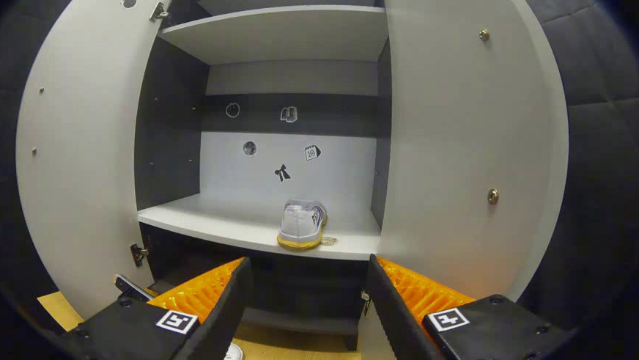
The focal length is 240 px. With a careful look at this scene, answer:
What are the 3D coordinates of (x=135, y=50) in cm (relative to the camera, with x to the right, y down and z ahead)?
(-34.9, -27.1, 27.5)

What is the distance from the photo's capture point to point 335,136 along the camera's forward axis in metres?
0.59

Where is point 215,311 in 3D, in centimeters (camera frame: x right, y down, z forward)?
(-4.4, 6.7, 8.2)

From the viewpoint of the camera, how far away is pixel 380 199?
475 millimetres

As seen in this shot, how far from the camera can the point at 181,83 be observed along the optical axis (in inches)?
18.30

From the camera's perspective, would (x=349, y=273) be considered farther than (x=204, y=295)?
Yes

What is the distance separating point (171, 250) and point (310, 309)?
36.1 cm

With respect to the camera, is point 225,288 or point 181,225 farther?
point 181,225

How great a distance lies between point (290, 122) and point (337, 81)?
6.96 inches

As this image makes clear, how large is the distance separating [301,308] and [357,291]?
0.471 ft

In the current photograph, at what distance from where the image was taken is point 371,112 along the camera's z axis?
1.878ft

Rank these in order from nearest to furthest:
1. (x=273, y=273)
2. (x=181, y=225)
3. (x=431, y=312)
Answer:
(x=431, y=312) → (x=181, y=225) → (x=273, y=273)

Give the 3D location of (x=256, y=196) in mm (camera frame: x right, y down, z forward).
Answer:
(-170, 54, 623)

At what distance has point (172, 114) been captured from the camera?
0.46 meters

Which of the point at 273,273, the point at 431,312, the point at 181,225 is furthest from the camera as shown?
the point at 273,273

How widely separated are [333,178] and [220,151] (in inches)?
12.86

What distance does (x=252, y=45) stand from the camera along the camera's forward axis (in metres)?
0.45

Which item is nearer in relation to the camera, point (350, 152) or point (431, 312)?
point (431, 312)

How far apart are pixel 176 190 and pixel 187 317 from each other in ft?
1.82

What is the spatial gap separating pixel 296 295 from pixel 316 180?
327 mm

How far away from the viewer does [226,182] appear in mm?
624

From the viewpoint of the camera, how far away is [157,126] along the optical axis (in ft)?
1.37

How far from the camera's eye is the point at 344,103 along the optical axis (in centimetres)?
57.4
